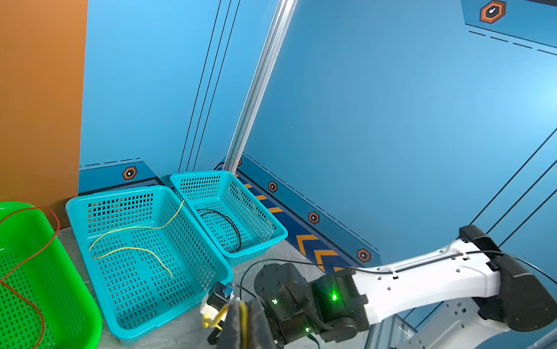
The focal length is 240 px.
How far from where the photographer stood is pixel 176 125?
0.725 metres

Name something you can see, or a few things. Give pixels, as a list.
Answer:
- yellow strand (243, 320)

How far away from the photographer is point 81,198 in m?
0.520

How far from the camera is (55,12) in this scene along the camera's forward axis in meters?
0.375

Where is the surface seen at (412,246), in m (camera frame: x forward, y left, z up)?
(0.783, -0.387, -0.200)

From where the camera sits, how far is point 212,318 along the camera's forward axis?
0.387 meters

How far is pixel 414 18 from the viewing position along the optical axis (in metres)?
0.690

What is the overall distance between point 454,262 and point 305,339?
38.9 centimetres

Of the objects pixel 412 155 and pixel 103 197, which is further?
pixel 412 155

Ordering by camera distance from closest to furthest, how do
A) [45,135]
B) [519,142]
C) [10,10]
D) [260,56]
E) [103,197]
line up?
[10,10] → [45,135] → [103,197] → [519,142] → [260,56]

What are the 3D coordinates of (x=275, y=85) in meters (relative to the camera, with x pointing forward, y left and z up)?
(0.915, 0.019, 0.309)

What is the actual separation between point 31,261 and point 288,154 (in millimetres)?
771

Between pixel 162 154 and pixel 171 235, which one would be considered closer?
pixel 171 235

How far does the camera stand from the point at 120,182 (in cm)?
66.1

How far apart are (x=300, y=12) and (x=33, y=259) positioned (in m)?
0.957

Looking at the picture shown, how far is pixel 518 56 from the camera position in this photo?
2.023 ft

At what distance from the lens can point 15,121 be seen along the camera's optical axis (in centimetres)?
39.7

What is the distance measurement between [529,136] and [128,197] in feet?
3.180
